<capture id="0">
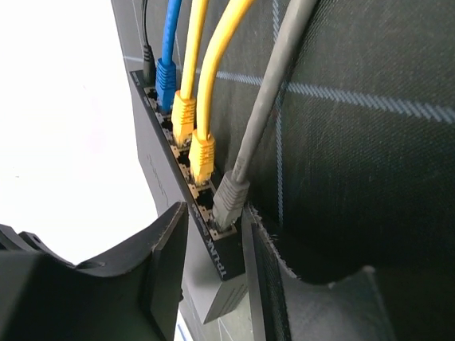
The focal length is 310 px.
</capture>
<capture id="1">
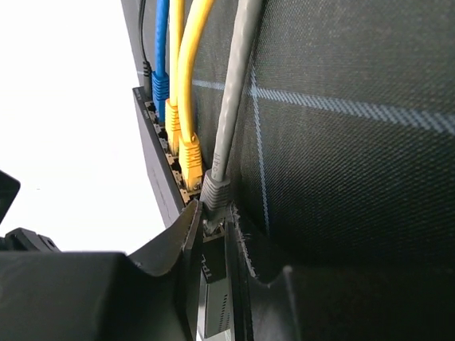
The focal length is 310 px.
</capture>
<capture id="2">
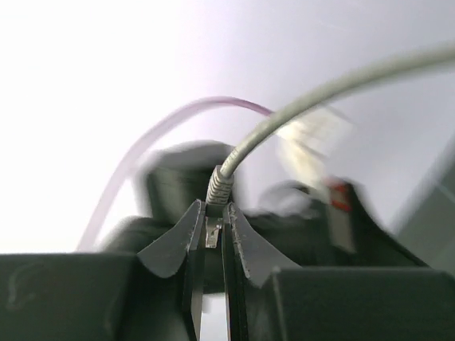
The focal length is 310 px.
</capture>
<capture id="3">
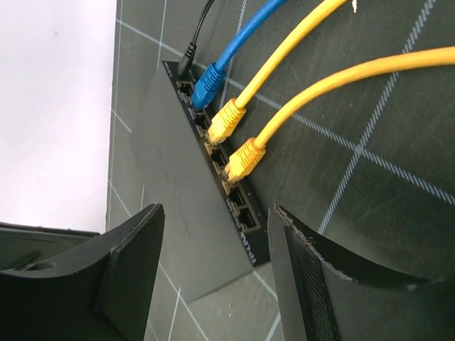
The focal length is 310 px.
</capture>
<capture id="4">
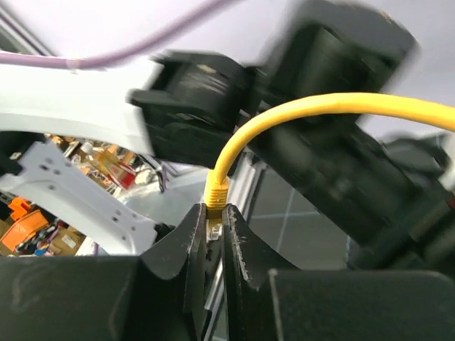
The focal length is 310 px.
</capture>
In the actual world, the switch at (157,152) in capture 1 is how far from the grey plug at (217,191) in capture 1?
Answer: It comes to 7.1 cm.
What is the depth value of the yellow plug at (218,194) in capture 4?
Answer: 13.7 cm.
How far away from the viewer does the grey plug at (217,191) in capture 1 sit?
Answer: The grey plug at (217,191) in capture 1 sits about 13.2 cm away.
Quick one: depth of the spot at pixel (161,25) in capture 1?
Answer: Looks like 16.2 cm.
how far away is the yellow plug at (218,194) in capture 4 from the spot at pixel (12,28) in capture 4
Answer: 71.9 cm
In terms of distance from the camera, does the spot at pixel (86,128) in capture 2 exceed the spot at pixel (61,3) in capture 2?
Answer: Yes.
